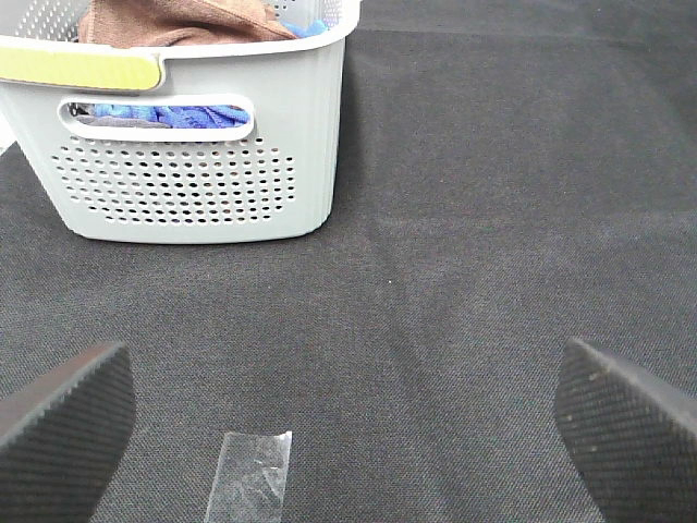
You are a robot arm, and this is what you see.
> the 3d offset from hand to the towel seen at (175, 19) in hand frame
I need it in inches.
5.5 left, then 3.3 up, then 15.8 forward
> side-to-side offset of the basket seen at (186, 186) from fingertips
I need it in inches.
4.2 left
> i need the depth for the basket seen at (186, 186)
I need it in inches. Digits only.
14.6
